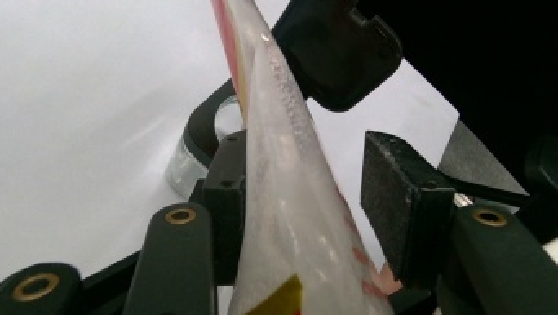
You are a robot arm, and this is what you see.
The surface at 15,72 from the surface at 165,253, distance?

0.267 metres

how far is it the surface at 28,227 to the surface at 146,314

0.221 metres

Distance of the surface at 48,64 relative to the surface at 110,183?

0.105 metres

I want to know how far the surface at 28,227 is from the camera.

0.222 metres

What's the z-distance of the surface at 165,253 from the camera?

0.063 metres

Which is closer to the camera if you compare the surface at 146,314 and the surface at 48,64?

The surface at 146,314

I'd like the distance from the camera to the surface at 15,72.

0.253 metres

